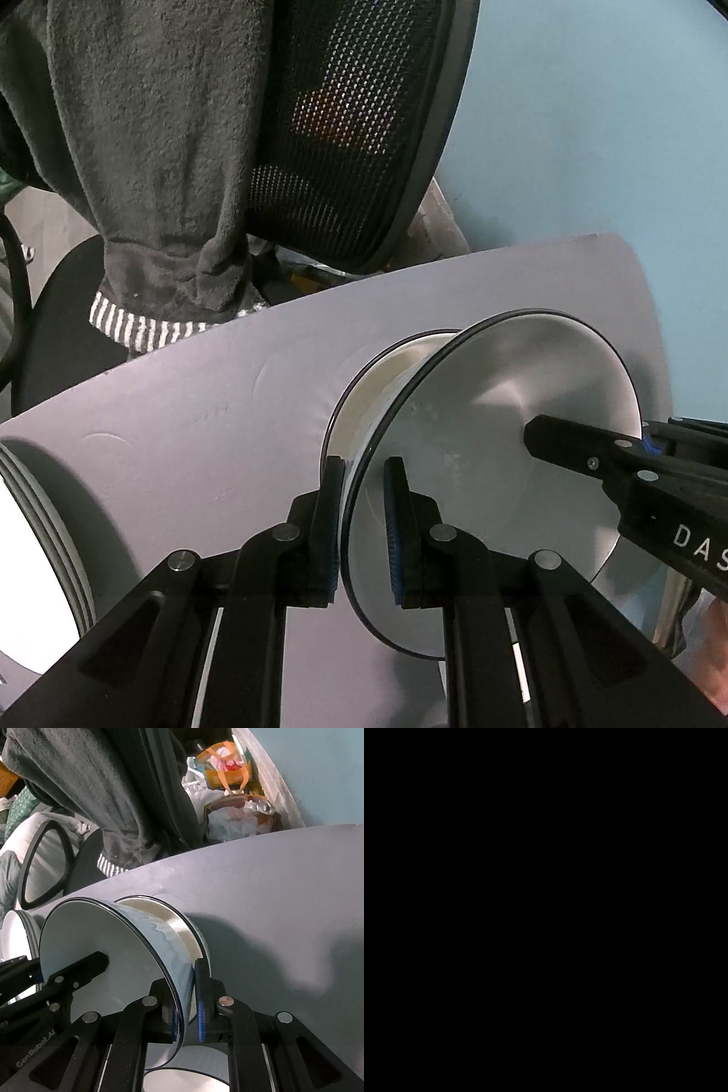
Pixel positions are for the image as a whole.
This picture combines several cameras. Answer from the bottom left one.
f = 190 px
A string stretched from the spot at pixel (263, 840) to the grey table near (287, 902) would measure 2.6 inches.
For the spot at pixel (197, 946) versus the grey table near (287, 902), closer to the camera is the spot at pixel (197, 946).
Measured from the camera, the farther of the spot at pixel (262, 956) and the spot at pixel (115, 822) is the spot at pixel (115, 822).
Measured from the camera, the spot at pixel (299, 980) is 6.1 inches away.
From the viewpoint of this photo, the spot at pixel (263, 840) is 6.6 inches away.
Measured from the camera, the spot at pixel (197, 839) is 9.5 inches away.
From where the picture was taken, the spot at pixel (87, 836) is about 45.0 inches away.
